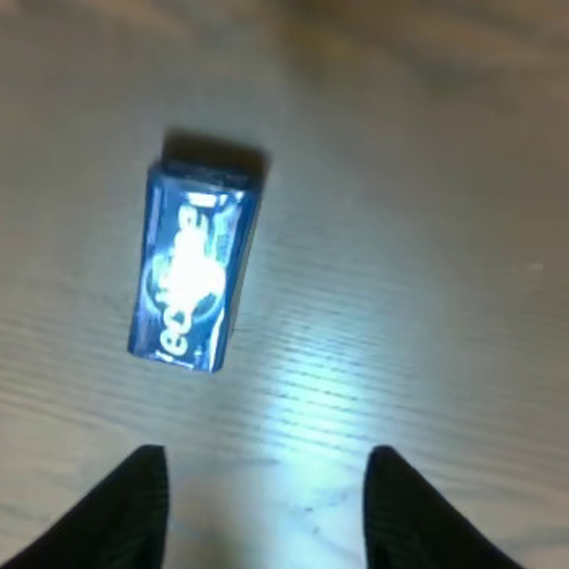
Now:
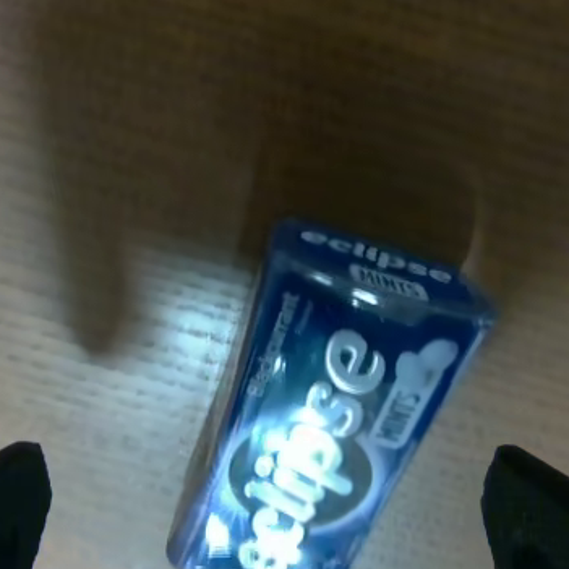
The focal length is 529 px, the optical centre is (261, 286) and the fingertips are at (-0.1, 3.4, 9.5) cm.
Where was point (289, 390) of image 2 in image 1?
[166, 239]
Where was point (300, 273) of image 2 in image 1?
[160, 179]
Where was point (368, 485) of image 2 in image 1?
[217, 288]
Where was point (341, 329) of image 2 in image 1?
[182, 204]
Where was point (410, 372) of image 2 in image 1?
[221, 223]
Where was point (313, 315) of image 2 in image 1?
[169, 198]
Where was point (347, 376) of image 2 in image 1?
[191, 229]
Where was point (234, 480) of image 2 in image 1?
[149, 293]
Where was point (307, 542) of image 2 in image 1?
[193, 328]
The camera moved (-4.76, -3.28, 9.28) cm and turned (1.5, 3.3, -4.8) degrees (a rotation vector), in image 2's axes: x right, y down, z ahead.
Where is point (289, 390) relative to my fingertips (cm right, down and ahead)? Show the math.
Match in image 1: (166, 239)
Lens distortion: small
Corrected for the turn = (166, 239) rotated by (-1.5, -3.3, 4.8) degrees = (138, 243)
Parallax in x = 138 - 289 = -151 px
Pixels from centre = 138 - 261 = -123 px
Depth = (focal length * move right - pixels from centre * move ahead) / parallax = (529 * (-4.76) - (-123) * 9.28) / (-151) = (-2518.04 - (-1141.44)) / (-151) = -1376.6 / (-151) = 9.1 cm
Right of the camera = (x - centre x) * depth / focal length = (289 - 261) * 9.1 / 529 = 0.5 cm
Down from the camera = (y - centre y) * depth / focal length = (390 - 286) * 9.1 / 529 = 1.8 cm
Offset = (right, down, depth) - fingertips = (0.5, 1.8, 9.1) - (-0.1, 3.4, 9.5) = (0.6, -1.6, -0.4) cm
Between the fingers? maybe
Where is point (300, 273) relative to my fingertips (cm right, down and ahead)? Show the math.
Match in image 1: (160, 179)
Lens distortion: small
Corrected for the turn = (160, 179) rotated by (-1.5, -3.3, 4.8) degrees = (138, 183)
Parallax in x = 138 - 300 = -162 px
Pixels from centre = 138 - 261 = -123 px
Depth = (focal length * move right - pixels from centre * move ahead) / parallax = (529 * (-4.76) - (-123) * 9.28) / (-162) = (-2518.04 - (-1141.44)) / (-162) = -1376.6 / (-162) = 8.5 cm
Right of the camera = (x - centre x) * depth / focal length = (300 - 261) * 8.5 / 529 = 0.6 cm
Down from the camera = (y - centre y) * depth / focal length = (273 - 286) * 8.5 / 529 = -0.2 cm
Offset = (right, down, depth) - fingertips = (0.6, -0.2, 8.5) - (-0.1, 3.4, 9.5) = (0.7, -3.6, -1.0) cm
Between the fingers? no
